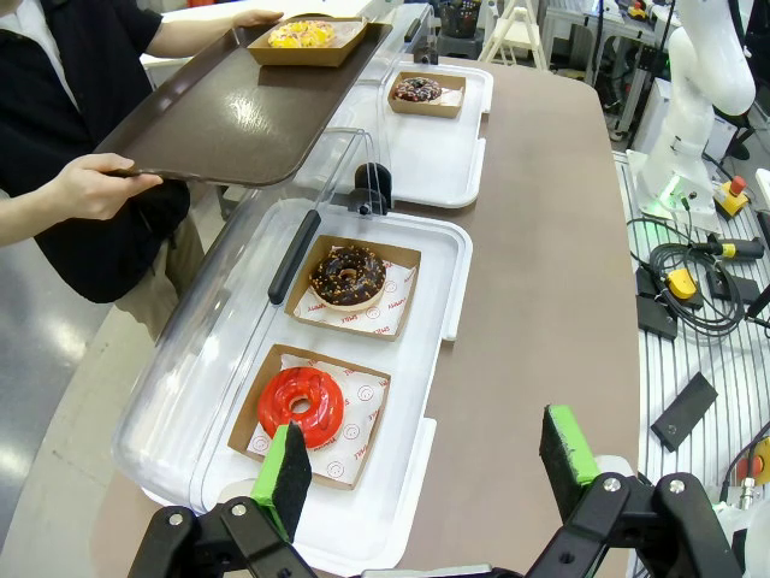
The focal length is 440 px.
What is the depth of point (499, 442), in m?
0.447
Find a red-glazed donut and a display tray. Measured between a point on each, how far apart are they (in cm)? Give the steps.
Red-glazed donut: at (297, 384), depth: about 45.0 cm
Display tray: at (231, 121), depth: about 47.0 cm
Gap in the image plane: about 31.6 cm
Depth gap = 47.0 - 45.0 = 2.0 cm
Straight-line distance = sqrt(gap in the image plane^2 + depth gap^2) = sqrt(31.6^2 + 2.0^2) = 31.7 cm
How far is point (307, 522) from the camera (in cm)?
39.3
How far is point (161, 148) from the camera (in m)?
0.458
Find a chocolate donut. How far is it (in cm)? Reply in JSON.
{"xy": [349, 279], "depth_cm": 53.1}
